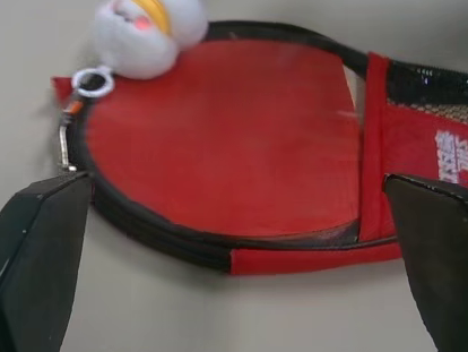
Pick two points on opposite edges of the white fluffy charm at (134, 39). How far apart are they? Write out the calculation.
True size: about 5.2 cm
Opposite edges: (104, 5), (164, 72)
Size in the image = sqrt((164 - 104)^2 + (72 - 5)^2) = 90 px
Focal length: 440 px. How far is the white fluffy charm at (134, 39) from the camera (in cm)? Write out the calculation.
Depth = focal length * true size / size in the image = 440 * 5.2 / 90 = 25.4 cm
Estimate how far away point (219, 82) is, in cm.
25.9
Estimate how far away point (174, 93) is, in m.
0.252
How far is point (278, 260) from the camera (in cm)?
17.6
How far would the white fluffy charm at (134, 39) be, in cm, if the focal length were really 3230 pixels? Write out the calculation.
Depth = focal length * true size / size in the image = 3230 * 5.2 / 90 = 186.6 cm
